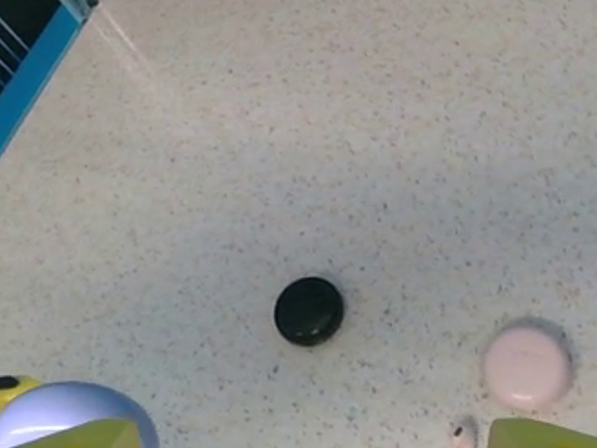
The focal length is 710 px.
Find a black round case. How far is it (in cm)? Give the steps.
Pixel: (309, 311)
Edges: (283, 337), (334, 286)
Apparent size = √((334 − 283)² + (337 − 286)²) = 72 px
Real size ≈ 4.9 cm
Depth = focal length × real size / apparent size = 710 × 4.9 / 72 = 48.3 cm
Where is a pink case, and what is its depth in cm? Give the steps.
Pixel: (527, 365)
Edges: (483, 367), (570, 367)
Apparent size = 570 − 483 = 87 px
Real size ≈ 4.8 cm
Depth = focal length × real size / apparent size = 710 × 4.8 / 87 = 39.2 cm
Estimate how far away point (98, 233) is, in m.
0.619
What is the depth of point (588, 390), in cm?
40.4
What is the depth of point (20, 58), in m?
0.838
